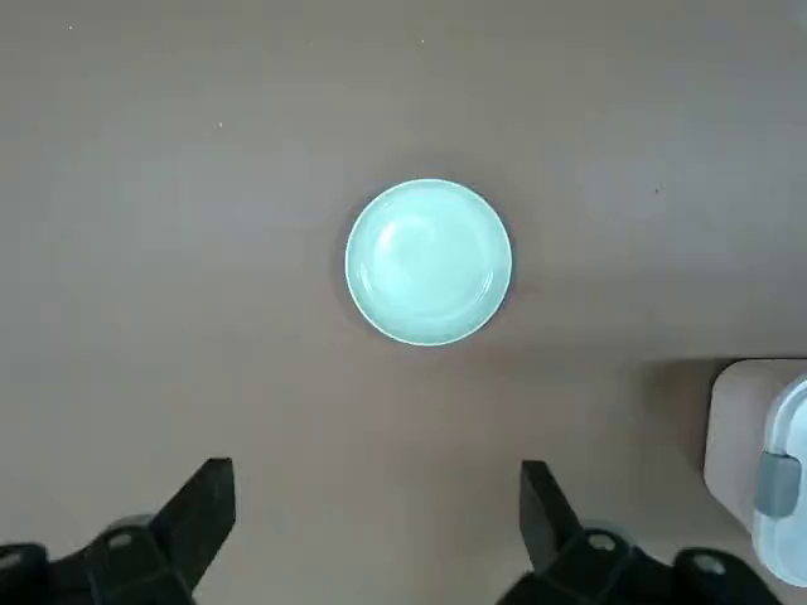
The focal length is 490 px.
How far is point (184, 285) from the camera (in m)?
0.611
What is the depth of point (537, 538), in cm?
12.2
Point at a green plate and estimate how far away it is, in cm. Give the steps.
Pixel: (426, 257)
Endpoints: (428, 179), (428, 345)
Size in the image = 345 - 179 = 166 px
Physical size: about 20.0 cm
Distance from the camera = focal length * physical size / size in the image = 490 * 20.0 / 166 = 59.0 cm
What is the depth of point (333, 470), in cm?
64.8
